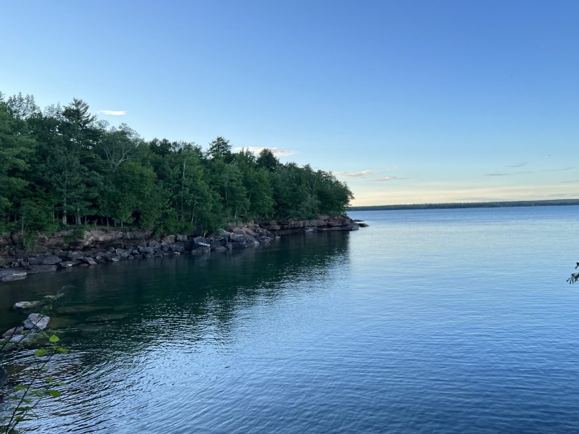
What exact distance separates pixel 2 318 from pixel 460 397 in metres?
33.1

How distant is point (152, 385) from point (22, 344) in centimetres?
1550

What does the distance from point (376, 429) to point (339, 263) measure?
45.8 m

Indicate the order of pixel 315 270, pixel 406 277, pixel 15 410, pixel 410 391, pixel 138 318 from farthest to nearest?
pixel 315 270 > pixel 406 277 > pixel 138 318 > pixel 410 391 > pixel 15 410

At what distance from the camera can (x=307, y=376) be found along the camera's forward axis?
21.0 meters

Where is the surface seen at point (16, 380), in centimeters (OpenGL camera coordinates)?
(-1363, -817, -2055)

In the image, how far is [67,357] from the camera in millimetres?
24220

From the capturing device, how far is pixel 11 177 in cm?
6081

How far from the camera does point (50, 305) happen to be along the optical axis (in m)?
6.34

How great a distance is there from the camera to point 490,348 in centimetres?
2353

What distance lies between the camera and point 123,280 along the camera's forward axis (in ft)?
166

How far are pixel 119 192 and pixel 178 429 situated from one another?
6804 centimetres

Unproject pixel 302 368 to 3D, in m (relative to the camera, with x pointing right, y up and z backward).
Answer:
(0.73, -8.22, -22.13)

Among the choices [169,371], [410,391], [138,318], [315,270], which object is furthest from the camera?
[315,270]

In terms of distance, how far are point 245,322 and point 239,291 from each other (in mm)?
11843

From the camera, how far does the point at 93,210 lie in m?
73.9

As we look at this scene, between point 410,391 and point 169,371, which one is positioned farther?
point 169,371

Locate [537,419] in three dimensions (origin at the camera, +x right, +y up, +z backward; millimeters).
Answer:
(9714, -7937, -15913)

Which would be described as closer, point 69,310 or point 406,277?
point 69,310

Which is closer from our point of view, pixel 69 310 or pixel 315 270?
pixel 69 310

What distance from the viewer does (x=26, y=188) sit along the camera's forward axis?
65767 mm

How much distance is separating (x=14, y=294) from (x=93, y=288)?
7.32 metres

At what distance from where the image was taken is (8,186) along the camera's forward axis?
5862cm
